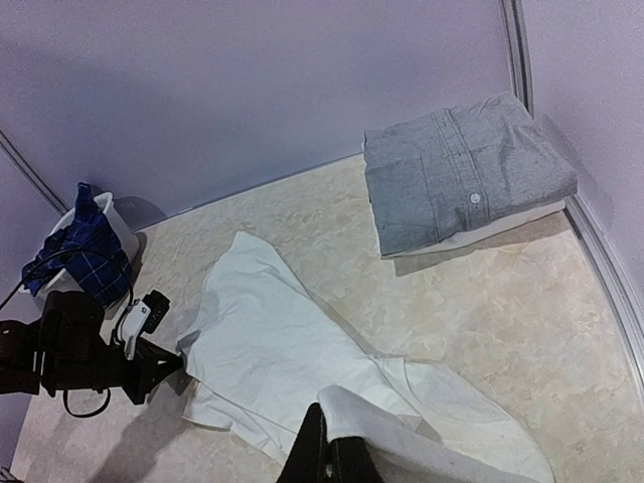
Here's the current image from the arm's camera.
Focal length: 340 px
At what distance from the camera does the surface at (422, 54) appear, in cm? Maybe 51.7 centimeters.
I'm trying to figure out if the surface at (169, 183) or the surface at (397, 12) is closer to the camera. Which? The surface at (397, 12) is closer to the camera.
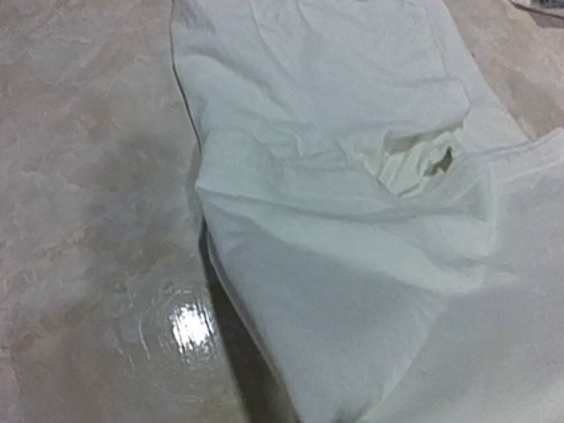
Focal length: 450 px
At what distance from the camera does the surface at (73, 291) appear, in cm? Maybe 23.2 centimeters.
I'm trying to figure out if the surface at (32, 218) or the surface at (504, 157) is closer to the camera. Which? The surface at (32, 218) is closer to the camera.
